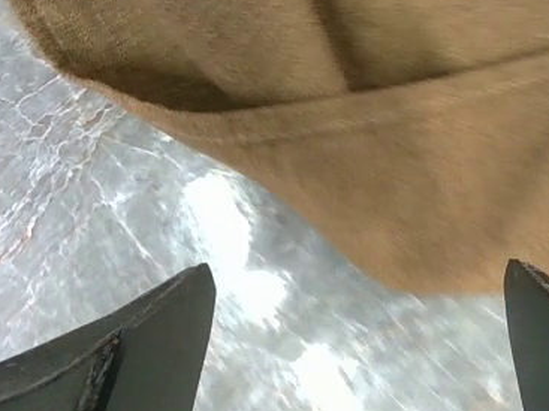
- depth of pixel (443, 59) (m): 0.187
- pixel (117, 284) / pixel (205, 115) distance (m): 0.072
- depth at pixel (39, 404) (m): 0.077
- distance camera to pixel (117, 284) (m): 0.218
- d(pixel (443, 59), pixel (39, 404)) (m): 0.156
- pixel (205, 115) depth from viewpoint (m): 0.187
